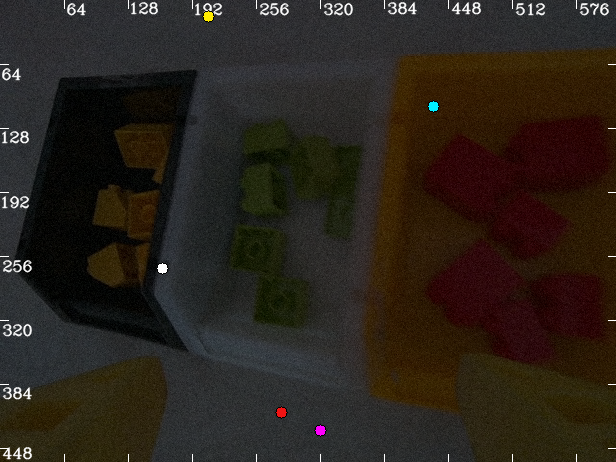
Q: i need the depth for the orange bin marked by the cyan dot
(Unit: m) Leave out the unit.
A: 0.205
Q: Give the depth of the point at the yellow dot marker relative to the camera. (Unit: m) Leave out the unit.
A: 0.343
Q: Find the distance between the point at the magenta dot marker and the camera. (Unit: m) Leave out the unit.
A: 0.251
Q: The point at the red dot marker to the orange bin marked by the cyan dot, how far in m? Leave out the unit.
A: 0.219
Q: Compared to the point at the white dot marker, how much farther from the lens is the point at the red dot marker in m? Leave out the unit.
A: 0.044
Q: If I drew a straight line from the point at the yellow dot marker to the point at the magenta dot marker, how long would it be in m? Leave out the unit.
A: 0.356
